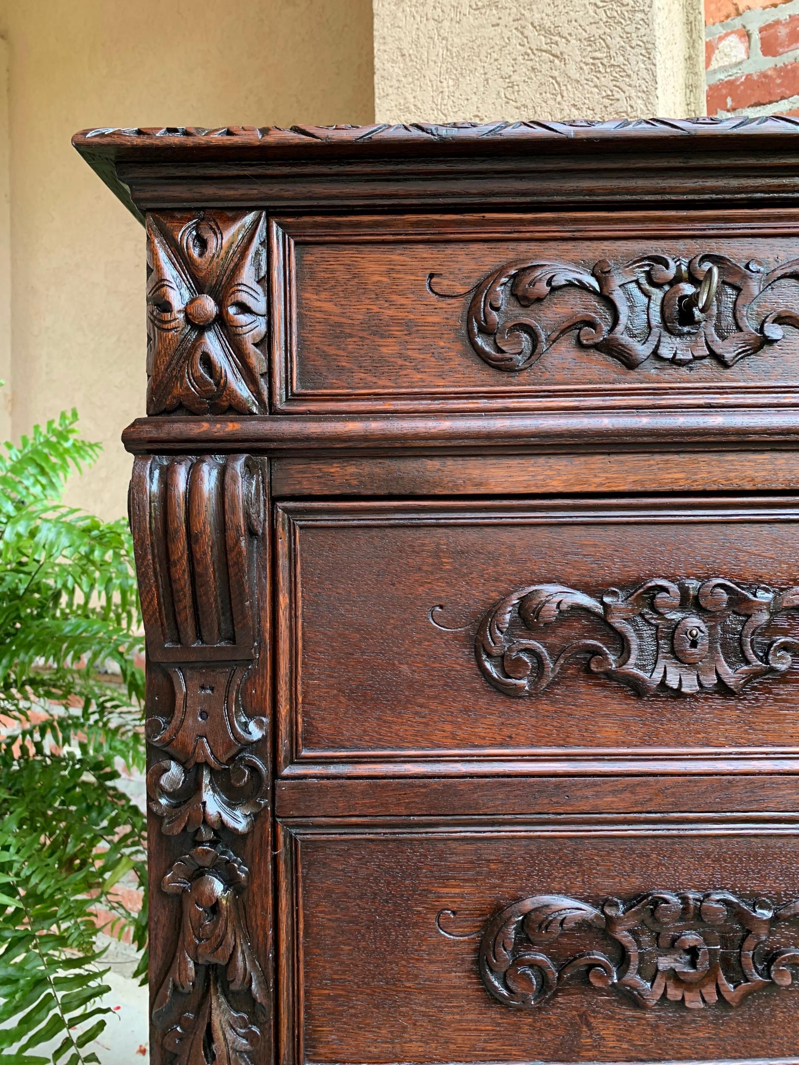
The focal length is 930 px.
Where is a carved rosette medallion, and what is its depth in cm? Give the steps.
Location: (207, 313)
Edge pixels: (205, 413), (207, 211)
Apparent span = sqrt((207 - 205)^2 + (413 - 211)^2) = 202 px
Real span ≈ 13.5 cm
Depth = focal length * real span / apparent span = 930 * 13.5 / 202 = 62.2 cm
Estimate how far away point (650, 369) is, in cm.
62.9
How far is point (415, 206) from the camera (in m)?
0.626
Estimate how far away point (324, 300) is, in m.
0.628
